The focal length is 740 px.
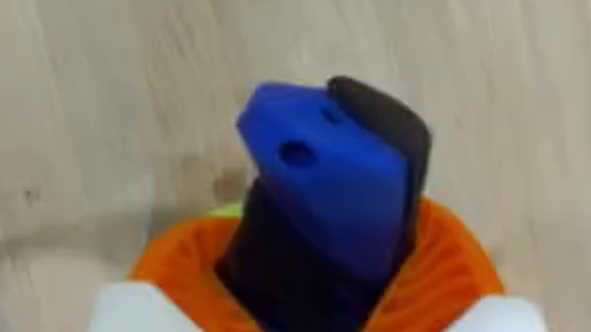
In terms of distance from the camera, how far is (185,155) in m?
0.404

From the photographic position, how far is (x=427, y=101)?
436 millimetres

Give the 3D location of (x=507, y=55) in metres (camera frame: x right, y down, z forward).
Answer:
(0.129, -0.067, 0.448)

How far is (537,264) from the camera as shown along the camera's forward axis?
1.478ft

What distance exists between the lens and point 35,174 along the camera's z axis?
386mm

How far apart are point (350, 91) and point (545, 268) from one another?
0.328 meters

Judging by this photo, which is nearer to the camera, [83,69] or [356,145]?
[356,145]

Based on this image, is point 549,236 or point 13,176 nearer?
point 13,176

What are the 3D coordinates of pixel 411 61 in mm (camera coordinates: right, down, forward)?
(68, -62, 434)

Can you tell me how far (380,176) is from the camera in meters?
0.158

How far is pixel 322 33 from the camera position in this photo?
422 mm

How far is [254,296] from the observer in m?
0.168

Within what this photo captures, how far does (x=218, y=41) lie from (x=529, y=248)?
225 mm

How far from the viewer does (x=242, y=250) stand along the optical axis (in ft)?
0.551

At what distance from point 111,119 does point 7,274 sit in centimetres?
9.7

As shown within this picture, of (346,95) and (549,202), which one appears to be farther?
(549,202)

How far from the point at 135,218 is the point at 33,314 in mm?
72

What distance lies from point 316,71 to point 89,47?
125 millimetres

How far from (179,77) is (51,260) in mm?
119

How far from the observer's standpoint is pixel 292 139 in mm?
159

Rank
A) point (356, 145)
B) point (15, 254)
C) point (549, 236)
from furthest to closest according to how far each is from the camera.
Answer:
1. point (549, 236)
2. point (15, 254)
3. point (356, 145)

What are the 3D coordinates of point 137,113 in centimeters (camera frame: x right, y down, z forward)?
(-8.5, -2.8, 39.9)

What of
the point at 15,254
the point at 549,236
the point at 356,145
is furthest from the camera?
the point at 549,236
